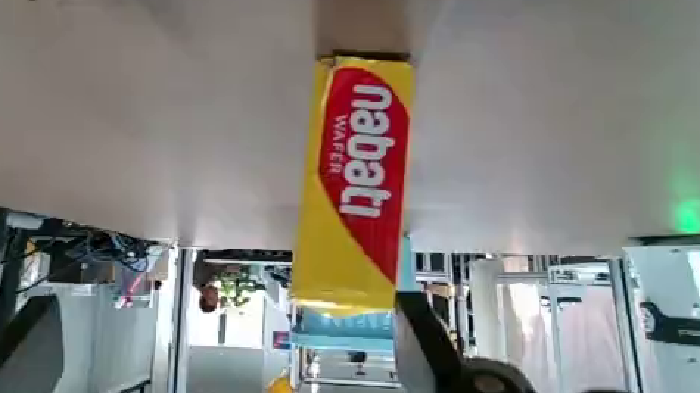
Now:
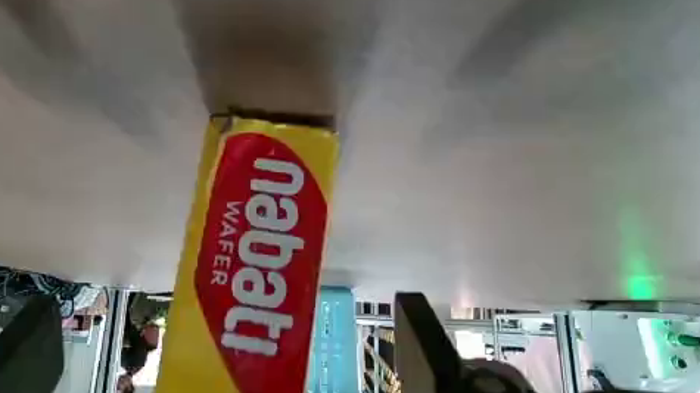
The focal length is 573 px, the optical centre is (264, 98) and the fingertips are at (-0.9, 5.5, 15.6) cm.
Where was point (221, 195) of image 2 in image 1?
[332, 111]
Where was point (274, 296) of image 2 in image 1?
[375, 178]
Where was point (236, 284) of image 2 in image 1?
[347, 172]
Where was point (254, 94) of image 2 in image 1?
[349, 38]
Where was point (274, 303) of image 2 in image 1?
[376, 183]
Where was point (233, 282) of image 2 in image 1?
[345, 171]
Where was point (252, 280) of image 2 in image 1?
[359, 168]
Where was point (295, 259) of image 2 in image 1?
[388, 153]
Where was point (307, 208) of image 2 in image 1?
[395, 118]
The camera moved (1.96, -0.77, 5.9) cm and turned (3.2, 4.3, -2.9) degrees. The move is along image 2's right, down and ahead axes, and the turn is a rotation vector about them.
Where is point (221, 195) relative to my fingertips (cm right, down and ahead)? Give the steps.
In image 1: (332, 111)
Lens distortion: small
Corrected for the turn = (332, 111) rotated by (-3.2, -4.3, 2.9) degrees = (287, 145)
Shift in x = 287 − 221 = 66 px
Pixels from centre = 287 − 264 = 23 px
Depth = (focal length × move right − pixels from centre × move ahead) / shift = (573 × 1.96 − 23 × 5.9) / 66 = (1123.08 − 135.7) / 66 = 987.38 / 66 = 15.0 cm
Right of the camera = (x − centre x) × depth / focal length = (221 − 264) × 15.0 / 573 = -1.1 cm
Down from the camera = (y − centre y) × depth / focal length = (195 − 98) × 15.0 / 573 = 2.5 cm
From the fingertips = (right, down, depth) − fingertips = (-1.1, 2.5, 15.0) − (-0.9, 5.5, 15.6) = (-0.2, -3.0, -0.6) cm
If I closed now, would that point be between the fingertips? no
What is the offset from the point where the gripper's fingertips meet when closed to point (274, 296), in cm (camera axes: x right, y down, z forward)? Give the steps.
In image 1: (375, 178)
Lens distortion: small
Corrected for the turn = (375, 178) rotated by (-3.2, -4.3, 2.9) degrees = (327, 214)
Shift in y = 214 − 296 = -82 px
Pixels from centre = 214 − 98 = 116 px
Depth = (focal length × move down − pixels from centre × move ahead) / shift = (573 × (-0.77) − 116 × 5.9) / (-82) = (-441.21 − 684.4) / (-82) = -1125.61 / (-82) = 13.7 cm
Right of the camera = (x − centre x) × depth / focal length = (274 − 264) × 13.7 / 573 = 0.2 cm
Down from the camera = (y − centre y) × depth / focal length = (296 − 98) × 13.7 / 573 = 4.7 cm
From the fingertips = (right, down, depth) − fingertips = (0.2, 4.7, 13.7) − (-0.9, 5.5, 15.6) = (1.1, -0.8, -1.9) cm
If I closed now, would that point be between the fingertips? yes
